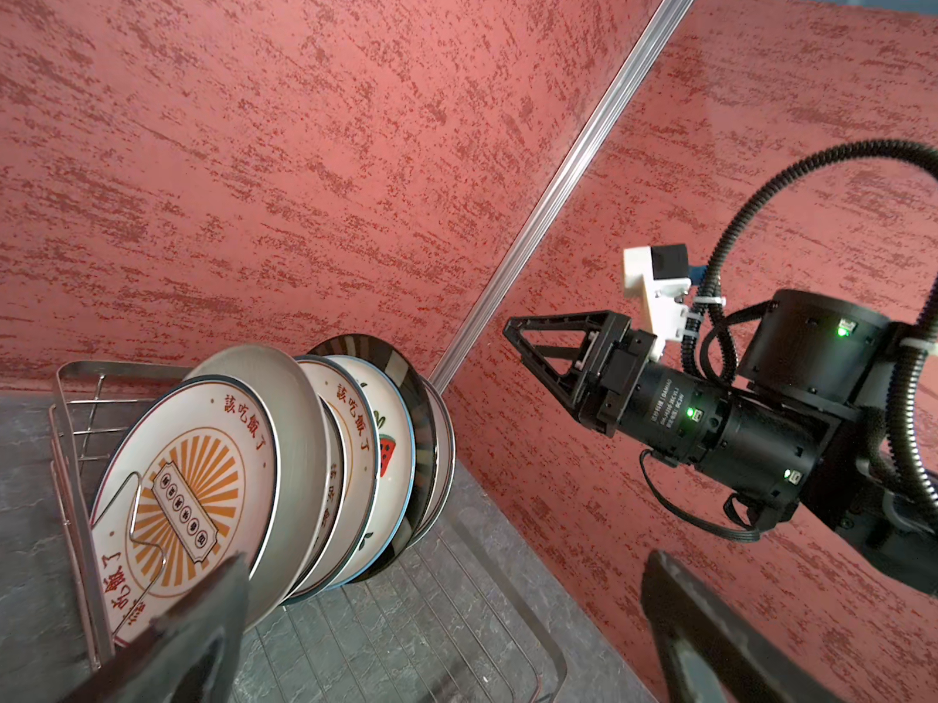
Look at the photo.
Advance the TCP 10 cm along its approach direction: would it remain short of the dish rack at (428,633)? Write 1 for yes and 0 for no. 1
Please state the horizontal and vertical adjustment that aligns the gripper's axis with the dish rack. 1.6 cm to the left; 37.3 cm down
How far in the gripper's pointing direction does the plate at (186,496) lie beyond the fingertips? 16.2 cm
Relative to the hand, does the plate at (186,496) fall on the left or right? left
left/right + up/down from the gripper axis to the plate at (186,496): 19.4 cm to the left; 14.0 cm down
